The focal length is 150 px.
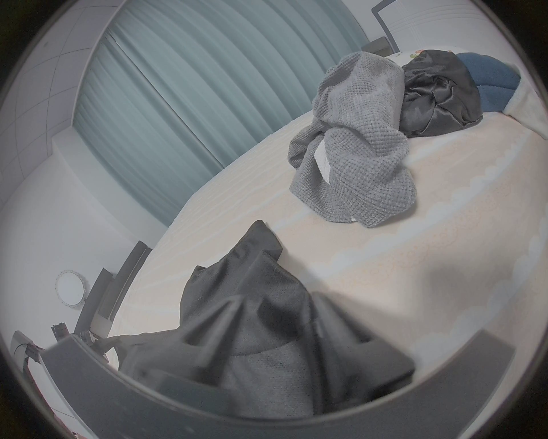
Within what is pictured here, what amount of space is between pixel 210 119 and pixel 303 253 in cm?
148.6

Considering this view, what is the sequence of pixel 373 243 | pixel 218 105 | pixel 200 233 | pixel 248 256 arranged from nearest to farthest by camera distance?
pixel 373 243 → pixel 248 256 → pixel 200 233 → pixel 218 105

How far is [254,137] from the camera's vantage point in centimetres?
121.0

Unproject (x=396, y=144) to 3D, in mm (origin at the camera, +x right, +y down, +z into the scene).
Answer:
(92, -56, 83)

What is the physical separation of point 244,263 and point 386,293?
0.436 ft

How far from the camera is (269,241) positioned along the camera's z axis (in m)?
0.156

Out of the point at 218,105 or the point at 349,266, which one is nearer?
the point at 349,266

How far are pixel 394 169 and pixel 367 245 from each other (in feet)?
0.199

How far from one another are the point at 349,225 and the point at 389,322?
84mm

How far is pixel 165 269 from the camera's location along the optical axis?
0.371 metres

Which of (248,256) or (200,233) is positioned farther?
(200,233)

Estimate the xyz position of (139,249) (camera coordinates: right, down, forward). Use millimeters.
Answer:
(-1917, 421, 1643)

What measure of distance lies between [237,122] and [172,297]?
1353mm

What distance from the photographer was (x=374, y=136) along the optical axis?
0.285ft

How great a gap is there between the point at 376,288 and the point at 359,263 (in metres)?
0.022

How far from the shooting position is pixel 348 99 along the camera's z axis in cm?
10.1

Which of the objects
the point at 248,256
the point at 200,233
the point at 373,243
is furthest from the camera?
the point at 200,233

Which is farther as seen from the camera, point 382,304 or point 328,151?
point 328,151

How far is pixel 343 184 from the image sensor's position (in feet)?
0.357

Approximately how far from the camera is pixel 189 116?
1099mm

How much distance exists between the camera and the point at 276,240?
0.520 ft

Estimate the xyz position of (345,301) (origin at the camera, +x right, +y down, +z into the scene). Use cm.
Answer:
(4.9, 5.5, 8.6)

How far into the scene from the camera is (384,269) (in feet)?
0.274
